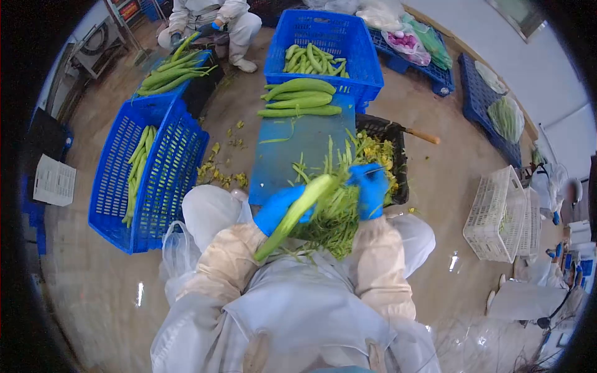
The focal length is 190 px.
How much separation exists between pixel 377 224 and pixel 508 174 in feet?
4.18

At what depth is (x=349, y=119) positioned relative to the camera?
2.201 feet

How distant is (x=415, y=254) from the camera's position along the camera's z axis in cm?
45.8

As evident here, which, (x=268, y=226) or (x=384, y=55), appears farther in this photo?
(x=384, y=55)

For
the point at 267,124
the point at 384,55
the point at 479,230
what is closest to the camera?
the point at 267,124

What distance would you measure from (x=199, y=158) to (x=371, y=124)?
2.913 ft

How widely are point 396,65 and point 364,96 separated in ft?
2.36

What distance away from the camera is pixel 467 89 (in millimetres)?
1070

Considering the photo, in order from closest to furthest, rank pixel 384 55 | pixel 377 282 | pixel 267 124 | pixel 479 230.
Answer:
pixel 377 282
pixel 267 124
pixel 479 230
pixel 384 55

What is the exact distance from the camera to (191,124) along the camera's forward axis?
77.0 cm

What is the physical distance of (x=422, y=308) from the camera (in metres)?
0.94

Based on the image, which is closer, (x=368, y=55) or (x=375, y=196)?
(x=375, y=196)

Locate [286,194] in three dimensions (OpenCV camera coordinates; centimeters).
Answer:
(-5.8, -1.0, 41.0)

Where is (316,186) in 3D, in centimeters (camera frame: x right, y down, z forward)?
(0.7, -2.5, 39.8)

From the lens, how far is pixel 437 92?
1058 mm

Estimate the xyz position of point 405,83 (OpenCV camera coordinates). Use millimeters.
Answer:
(659, -824, 1066)

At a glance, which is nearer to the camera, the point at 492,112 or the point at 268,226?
the point at 268,226

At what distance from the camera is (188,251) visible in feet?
2.15

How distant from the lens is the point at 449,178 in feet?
3.33

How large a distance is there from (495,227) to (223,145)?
1.69 m

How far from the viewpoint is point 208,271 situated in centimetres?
31.6

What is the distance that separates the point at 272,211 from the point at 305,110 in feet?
1.30

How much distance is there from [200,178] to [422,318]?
1592 mm
